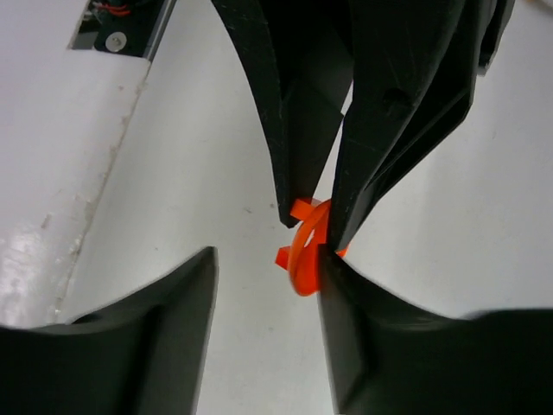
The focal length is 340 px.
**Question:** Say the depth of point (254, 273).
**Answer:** About 14.3 in.

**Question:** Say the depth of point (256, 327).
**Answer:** About 13.8 in.

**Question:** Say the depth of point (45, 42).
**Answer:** About 18.4 in.

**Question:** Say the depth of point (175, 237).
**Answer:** About 15.1 in.

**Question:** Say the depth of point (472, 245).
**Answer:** About 13.4 in.

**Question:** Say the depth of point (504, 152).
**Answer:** About 14.1 in.

